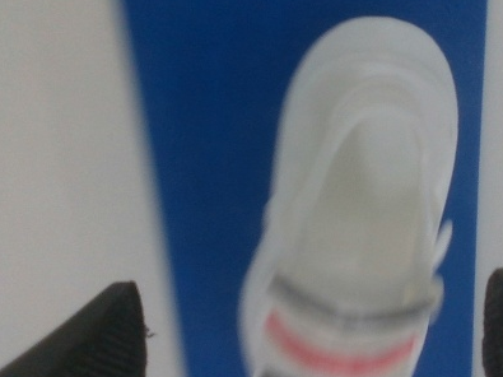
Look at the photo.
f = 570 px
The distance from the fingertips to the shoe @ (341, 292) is 6.7 centimetres.
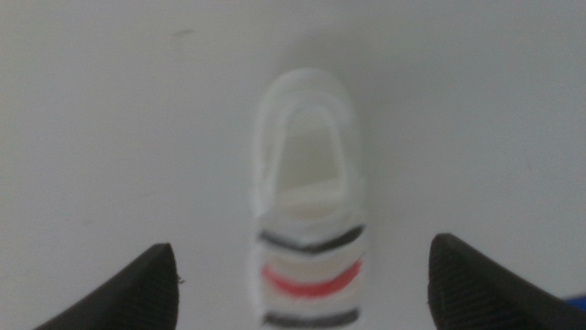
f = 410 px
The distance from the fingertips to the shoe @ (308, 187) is 8.0 centimetres.
